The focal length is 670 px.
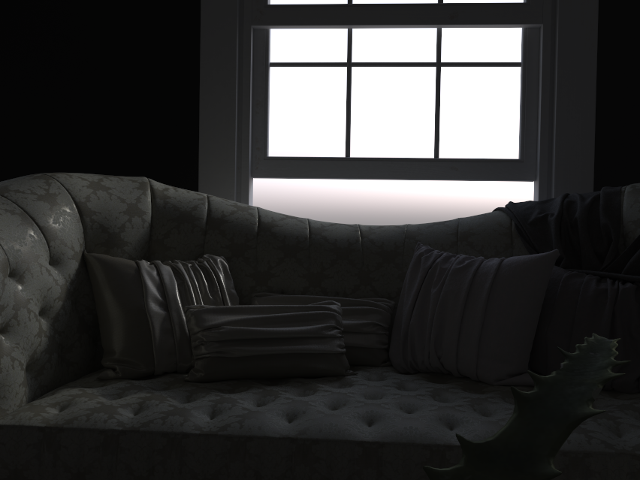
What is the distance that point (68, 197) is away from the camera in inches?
92.5

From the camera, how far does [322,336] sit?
85.9 inches

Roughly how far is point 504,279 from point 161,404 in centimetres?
114

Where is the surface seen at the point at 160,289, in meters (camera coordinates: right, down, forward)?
(-0.54, 0.17, 2.28)

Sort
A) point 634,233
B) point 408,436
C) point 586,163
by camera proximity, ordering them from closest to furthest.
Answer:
1. point 408,436
2. point 634,233
3. point 586,163

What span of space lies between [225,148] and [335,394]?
5.26ft

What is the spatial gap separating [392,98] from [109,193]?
144cm

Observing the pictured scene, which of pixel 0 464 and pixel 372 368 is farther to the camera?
pixel 372 368

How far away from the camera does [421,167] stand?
3177mm

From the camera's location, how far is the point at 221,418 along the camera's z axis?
1751mm

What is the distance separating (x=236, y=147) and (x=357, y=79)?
669mm

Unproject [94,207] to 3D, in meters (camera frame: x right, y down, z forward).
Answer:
(-0.81, -0.12, 2.40)

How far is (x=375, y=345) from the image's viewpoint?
92.3 inches

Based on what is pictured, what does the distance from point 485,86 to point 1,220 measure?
2193 mm

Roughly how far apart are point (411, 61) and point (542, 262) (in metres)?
1.41

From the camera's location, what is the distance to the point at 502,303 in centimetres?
215

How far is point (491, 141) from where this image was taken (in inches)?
125

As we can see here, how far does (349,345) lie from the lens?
2.33 m

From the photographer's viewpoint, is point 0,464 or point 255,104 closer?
point 0,464

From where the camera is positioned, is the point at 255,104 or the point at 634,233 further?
the point at 255,104

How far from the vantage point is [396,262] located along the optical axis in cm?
258

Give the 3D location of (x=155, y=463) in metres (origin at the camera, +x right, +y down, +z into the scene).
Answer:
(-0.41, 0.56, 1.67)

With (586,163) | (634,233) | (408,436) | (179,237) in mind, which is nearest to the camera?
(408,436)
